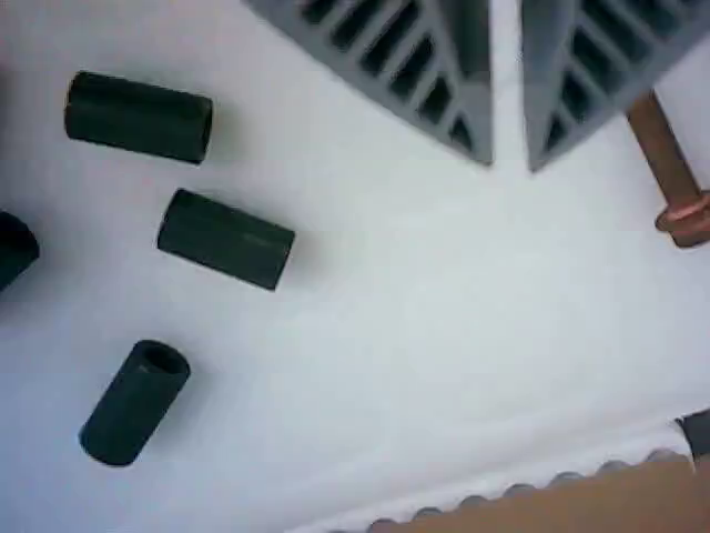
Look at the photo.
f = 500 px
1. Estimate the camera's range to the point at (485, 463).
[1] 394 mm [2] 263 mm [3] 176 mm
[2] 263 mm
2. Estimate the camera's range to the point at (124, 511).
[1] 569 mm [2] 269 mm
[2] 269 mm
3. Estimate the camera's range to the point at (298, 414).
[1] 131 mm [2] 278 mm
[2] 278 mm
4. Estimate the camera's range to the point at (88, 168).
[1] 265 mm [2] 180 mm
[1] 265 mm
